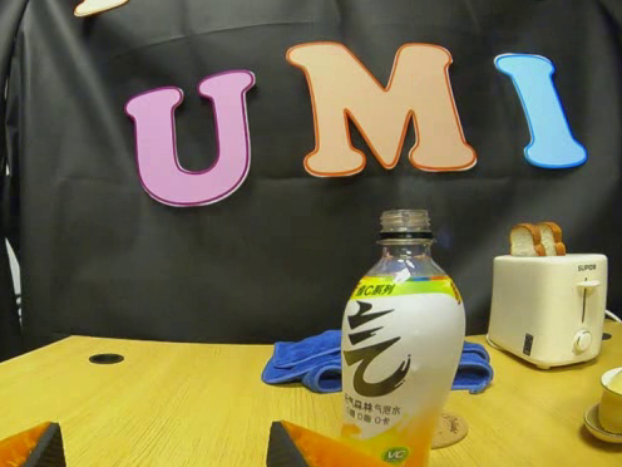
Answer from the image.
At what distance from the camera does pixel (237, 419) appear?
Options: 70 centimeters | 19 centimeters | 133 centimeters | 37 centimeters
37 centimeters
which one is more distant pixel (223, 431) or pixel (453, 114)
Options: pixel (223, 431) | pixel (453, 114)
pixel (453, 114)
Pixel (138, 57) vs pixel (250, 379), which is nearer the lens?
Options: pixel (138, 57) | pixel (250, 379)
pixel (250, 379)
depth from camera for pixel (143, 210)
Options: 29 centimeters | 47 centimeters | 78 centimeters
78 centimeters
Is pixel (458, 59) less than 35 centimeters out from the lens?
Options: Yes | No
No
Measure pixel (237, 419) to pixel (138, 57), straight line.
Options: 87 centimeters | 42 centimeters
87 centimeters
